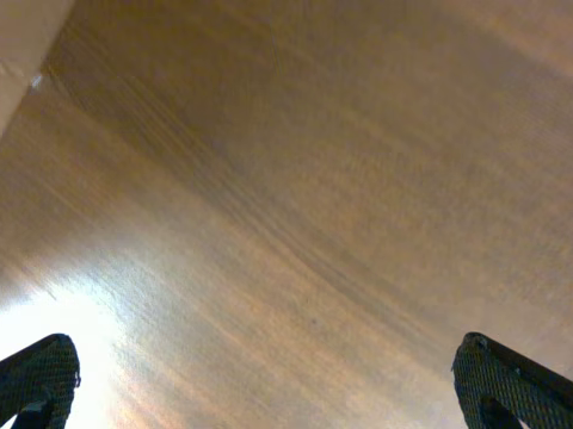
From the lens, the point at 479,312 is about 356 mm away.
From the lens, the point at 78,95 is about 433 mm away.
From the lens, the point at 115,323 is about 428 mm away.
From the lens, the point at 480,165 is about 355 mm away.
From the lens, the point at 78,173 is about 434 mm away.
